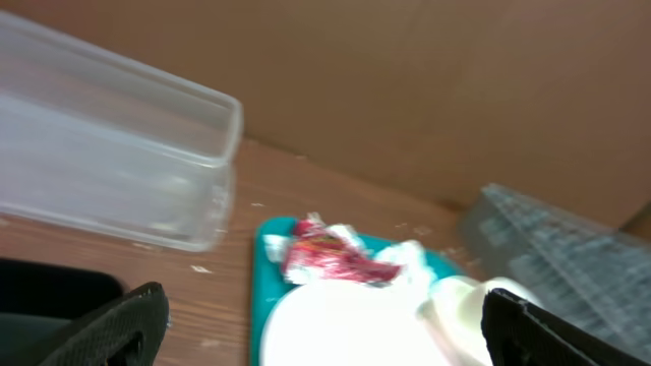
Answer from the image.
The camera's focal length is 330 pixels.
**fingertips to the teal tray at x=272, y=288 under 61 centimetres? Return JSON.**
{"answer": true}

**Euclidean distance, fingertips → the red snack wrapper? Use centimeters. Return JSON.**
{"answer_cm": 26.6}

